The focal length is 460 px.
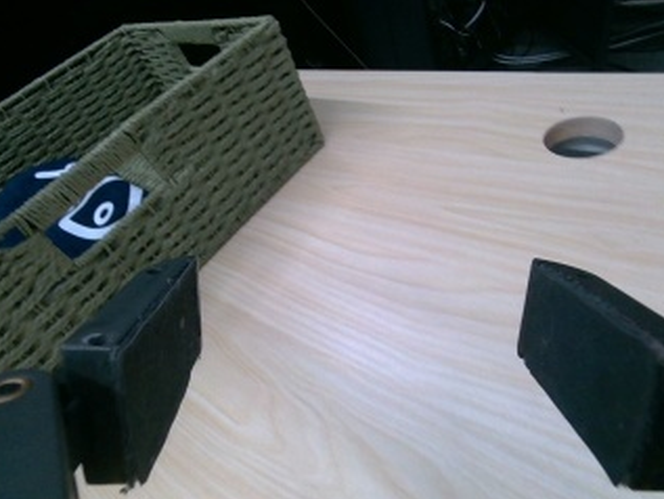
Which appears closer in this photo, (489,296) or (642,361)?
(642,361)

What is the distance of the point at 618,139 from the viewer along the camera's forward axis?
1.062 feet

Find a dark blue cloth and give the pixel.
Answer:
(86,208)

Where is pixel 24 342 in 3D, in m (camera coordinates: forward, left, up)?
(0.270, 0.188, -0.057)

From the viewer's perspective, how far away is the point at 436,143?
1.231 feet

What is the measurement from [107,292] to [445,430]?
9.04 inches

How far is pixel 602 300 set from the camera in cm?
7.7

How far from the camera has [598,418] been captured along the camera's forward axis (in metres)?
0.07

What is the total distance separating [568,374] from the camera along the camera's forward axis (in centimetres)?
8.3

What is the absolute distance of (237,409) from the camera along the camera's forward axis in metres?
0.26

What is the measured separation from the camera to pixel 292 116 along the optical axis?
38.9 cm

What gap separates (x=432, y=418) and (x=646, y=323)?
0.17 meters

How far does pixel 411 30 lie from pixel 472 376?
1.32 metres

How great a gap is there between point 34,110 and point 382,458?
0.47 metres

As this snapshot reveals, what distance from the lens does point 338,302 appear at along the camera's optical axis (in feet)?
0.96

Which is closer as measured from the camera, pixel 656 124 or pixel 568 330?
pixel 568 330

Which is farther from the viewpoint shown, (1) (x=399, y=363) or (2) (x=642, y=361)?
(1) (x=399, y=363)

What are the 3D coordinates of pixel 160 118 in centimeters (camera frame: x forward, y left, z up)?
(30.3, 11.6, 8.8)
